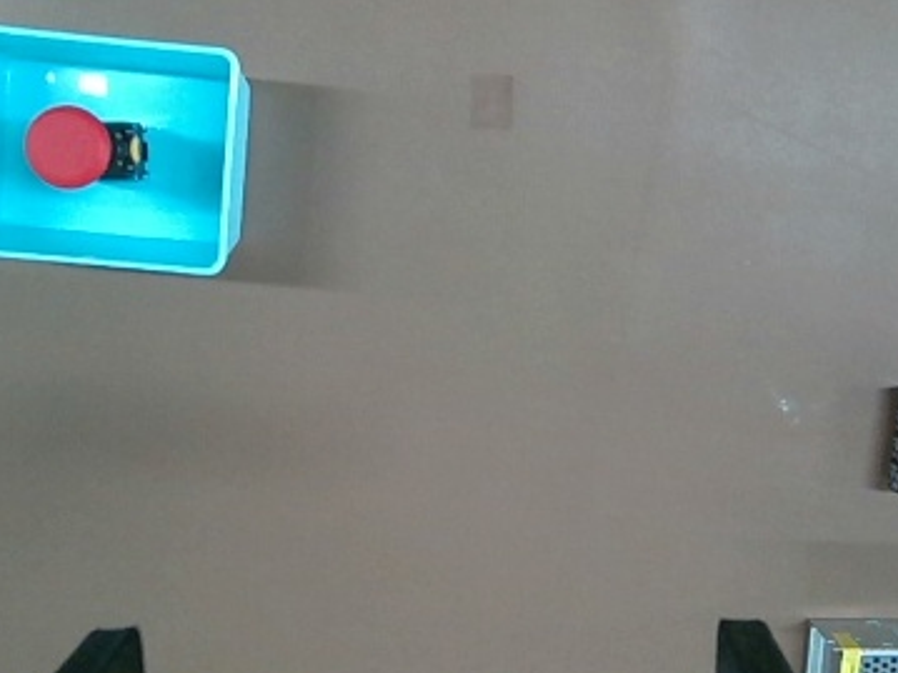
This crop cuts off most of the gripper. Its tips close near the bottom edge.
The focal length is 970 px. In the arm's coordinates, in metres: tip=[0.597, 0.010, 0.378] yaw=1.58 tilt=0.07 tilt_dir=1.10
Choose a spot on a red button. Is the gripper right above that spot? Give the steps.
Red button: pixel (71, 143)
Where the gripper would land: (439, 310)
Error right in the picture ≈ -0.168 m
Error up in the picture ≈ 0.095 m
Picture right, in the arm's axes = (cos(yaw), sin(yaw)) = (cos(1.58), sin(1.58)) = (-0.009, 1.000)
Picture up, in the arm's axes = (-sin(yaw), cos(yaw)) = (-1.000, -0.009)
Move = error right · picture right + error up · picture up = -0.168 · (-0.009, 1.000) + 0.095 · (-1.000, -0.009) = (-0.093, -0.169) m
Goal = tip + move = (0.597, 0.010) + (-0.093, -0.169) = (0.504, -0.159) m
Distance to move = √((-0.093)² + (-0.169)²) = 0.193 m
Lined up (within 0.02 m)? 0.193 ≥ 0.02, so no
